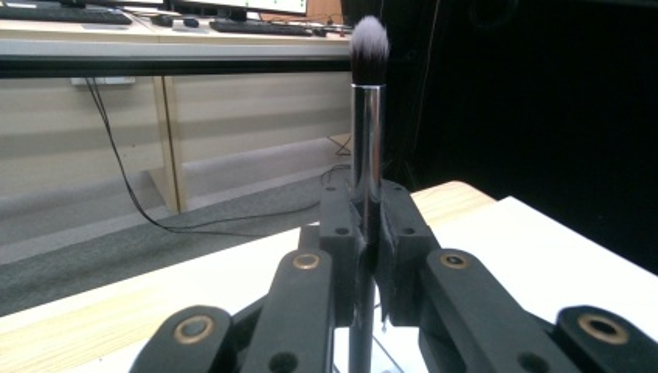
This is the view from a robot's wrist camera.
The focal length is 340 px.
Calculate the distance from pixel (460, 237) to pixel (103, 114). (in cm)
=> 114.1 cm
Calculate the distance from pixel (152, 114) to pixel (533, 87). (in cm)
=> 127.6 cm
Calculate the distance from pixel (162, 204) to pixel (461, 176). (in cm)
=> 130.1 cm
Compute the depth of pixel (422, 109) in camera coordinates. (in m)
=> 1.391 m
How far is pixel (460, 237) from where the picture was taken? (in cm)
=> 46.2 cm
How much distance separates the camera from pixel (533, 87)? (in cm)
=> 103.2 cm
